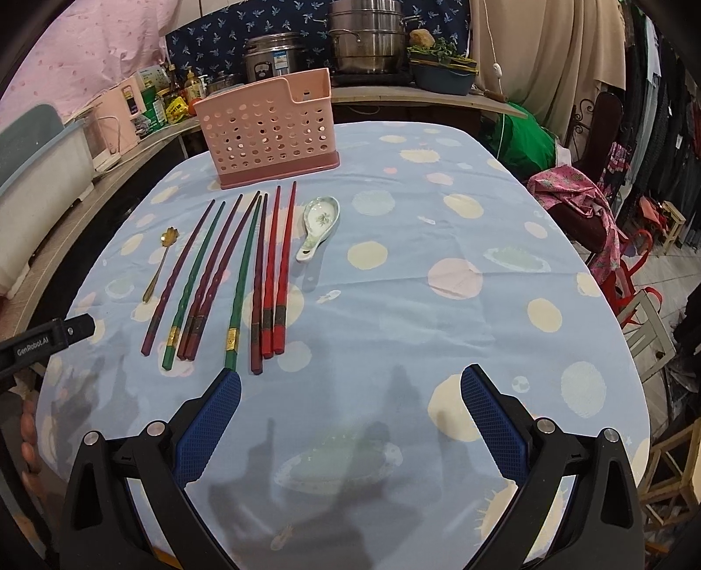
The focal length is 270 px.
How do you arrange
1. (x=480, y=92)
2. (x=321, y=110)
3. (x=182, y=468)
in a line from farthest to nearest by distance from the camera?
1. (x=480, y=92)
2. (x=321, y=110)
3. (x=182, y=468)

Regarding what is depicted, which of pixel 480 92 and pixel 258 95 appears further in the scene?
pixel 480 92

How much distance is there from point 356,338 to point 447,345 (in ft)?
0.209

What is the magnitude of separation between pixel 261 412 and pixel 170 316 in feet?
0.444

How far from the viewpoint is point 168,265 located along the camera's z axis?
0.846ft

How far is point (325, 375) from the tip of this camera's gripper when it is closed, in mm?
50

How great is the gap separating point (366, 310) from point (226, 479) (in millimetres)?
156

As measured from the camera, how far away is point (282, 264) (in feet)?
0.765

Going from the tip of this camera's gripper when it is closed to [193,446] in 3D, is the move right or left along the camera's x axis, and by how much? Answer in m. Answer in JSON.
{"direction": "left", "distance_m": 0.051}

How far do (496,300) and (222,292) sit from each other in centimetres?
23.4

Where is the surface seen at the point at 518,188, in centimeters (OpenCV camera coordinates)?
(23.2, -14.8, 30.9)

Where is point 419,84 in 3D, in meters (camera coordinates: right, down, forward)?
(0.227, -0.708, 0.696)

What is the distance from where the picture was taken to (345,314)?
7.95 inches

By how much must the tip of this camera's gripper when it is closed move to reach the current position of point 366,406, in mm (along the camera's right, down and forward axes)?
(8, 32, 28)

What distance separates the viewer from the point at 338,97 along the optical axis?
1.997ft

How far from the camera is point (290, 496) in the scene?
124mm

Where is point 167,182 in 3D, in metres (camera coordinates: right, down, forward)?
(-0.381, -0.231, 0.429)

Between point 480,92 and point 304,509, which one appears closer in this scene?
point 304,509

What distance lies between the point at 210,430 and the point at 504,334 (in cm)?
19.2

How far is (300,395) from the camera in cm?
16.5

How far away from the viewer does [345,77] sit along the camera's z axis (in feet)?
2.335

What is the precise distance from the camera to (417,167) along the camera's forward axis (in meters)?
0.340

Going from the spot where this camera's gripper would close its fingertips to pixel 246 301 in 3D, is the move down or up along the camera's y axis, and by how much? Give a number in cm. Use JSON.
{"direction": "up", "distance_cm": 3.1}

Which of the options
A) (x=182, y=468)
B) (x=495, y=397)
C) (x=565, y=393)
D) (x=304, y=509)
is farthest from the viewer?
(x=565, y=393)

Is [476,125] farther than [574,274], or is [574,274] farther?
[476,125]

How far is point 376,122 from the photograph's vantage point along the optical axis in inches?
19.62

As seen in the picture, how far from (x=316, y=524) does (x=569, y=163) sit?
1281 millimetres
